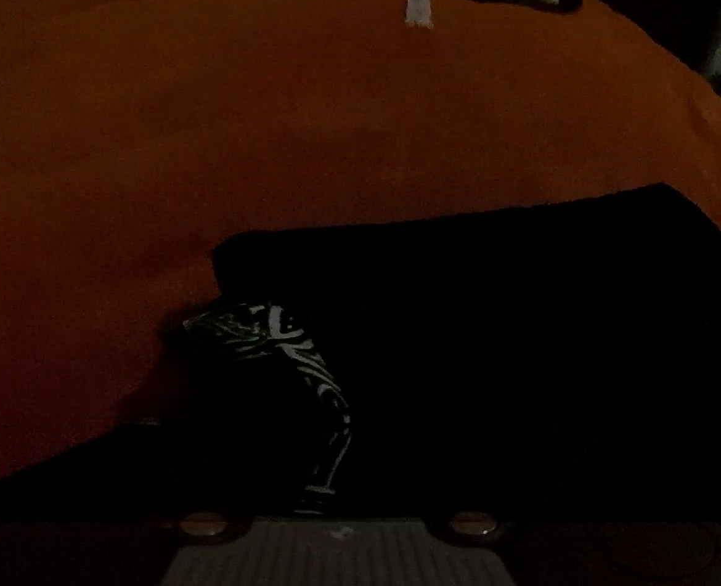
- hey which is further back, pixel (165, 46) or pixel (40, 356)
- pixel (165, 46)
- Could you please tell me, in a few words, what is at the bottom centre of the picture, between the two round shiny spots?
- A grey, ridged gripper part
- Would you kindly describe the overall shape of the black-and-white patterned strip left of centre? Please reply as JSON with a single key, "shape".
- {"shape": "long, narrow and curved"}
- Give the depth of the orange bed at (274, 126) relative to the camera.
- around 26.4 centimeters
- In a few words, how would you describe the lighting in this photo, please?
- Very dim and underexposed
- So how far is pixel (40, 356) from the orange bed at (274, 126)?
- around 18.7 centimeters
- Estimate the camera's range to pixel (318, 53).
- around 33.3 centimeters
